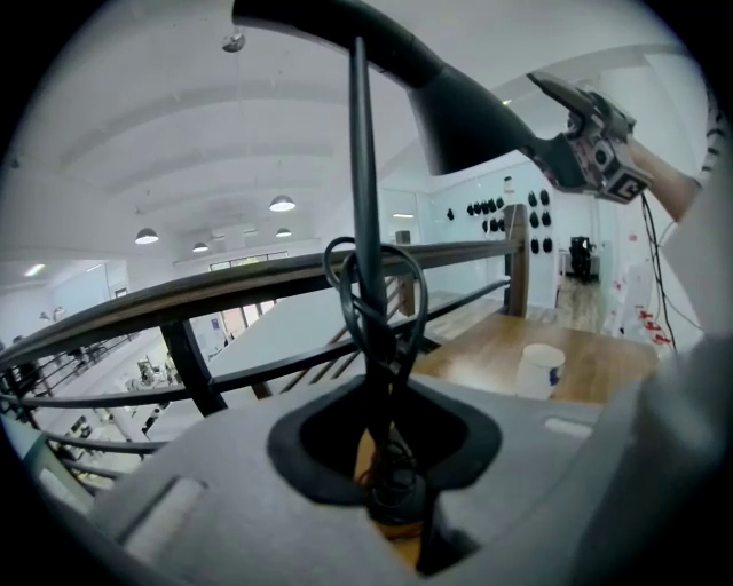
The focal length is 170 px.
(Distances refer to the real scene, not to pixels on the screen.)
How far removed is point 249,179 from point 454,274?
5.731m

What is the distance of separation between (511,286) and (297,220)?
673.5 cm

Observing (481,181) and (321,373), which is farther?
(481,181)

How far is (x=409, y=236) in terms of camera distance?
2370mm

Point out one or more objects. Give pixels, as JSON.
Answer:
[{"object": "lamp stem", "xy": [364, 172]}]

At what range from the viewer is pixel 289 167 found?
3512mm

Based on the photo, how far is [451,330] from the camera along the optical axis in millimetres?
2462

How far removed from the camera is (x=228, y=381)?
13.26 inches

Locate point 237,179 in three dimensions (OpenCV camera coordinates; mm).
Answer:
(-3333, -2777, 3184)

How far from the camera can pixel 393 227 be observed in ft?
13.142

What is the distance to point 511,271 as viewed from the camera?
3.277 ft

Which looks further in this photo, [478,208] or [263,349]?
[478,208]

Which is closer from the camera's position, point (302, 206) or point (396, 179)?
point (396, 179)

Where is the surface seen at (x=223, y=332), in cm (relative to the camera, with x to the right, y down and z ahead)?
(-520.0, 145.8, 487.8)

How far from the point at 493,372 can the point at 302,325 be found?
1.801 metres

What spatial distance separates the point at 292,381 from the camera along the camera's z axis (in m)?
1.692

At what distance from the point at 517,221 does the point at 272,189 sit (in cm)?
544.3

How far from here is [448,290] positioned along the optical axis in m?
4.334
